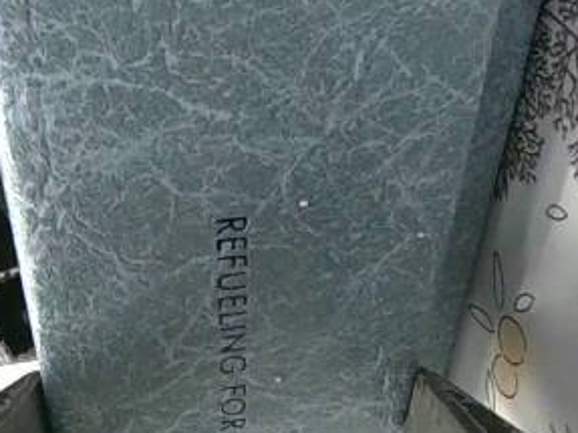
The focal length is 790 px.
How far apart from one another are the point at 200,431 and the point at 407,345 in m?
0.039

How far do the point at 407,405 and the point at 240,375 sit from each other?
0.035 metres

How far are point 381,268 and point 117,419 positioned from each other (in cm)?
5.0

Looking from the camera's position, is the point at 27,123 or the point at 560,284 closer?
the point at 27,123

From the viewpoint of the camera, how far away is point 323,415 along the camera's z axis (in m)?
0.141

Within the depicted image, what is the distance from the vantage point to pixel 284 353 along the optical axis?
130mm

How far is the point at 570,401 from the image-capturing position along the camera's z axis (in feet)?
0.426

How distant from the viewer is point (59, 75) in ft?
0.317

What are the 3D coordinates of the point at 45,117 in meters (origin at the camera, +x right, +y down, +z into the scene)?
(-0.031, -0.012, 0.099)

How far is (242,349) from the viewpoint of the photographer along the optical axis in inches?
4.98

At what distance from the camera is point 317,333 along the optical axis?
0.129 m

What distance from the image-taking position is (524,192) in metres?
0.139

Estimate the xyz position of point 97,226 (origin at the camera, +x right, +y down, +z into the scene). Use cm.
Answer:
(-2.7, 0.1, 10.8)

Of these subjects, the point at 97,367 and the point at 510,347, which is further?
the point at 510,347

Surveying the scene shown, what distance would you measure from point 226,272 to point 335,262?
0.017 m

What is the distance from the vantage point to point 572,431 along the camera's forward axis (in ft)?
0.427

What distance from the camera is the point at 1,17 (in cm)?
9.1

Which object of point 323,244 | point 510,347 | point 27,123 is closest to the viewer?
point 27,123

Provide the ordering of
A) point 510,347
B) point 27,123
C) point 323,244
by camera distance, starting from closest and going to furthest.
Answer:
point 27,123
point 323,244
point 510,347

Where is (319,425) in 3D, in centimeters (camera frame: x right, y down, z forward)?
(0.5, 3.8, 14.2)

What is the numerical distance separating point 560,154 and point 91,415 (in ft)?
0.284

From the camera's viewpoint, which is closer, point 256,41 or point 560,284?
point 256,41
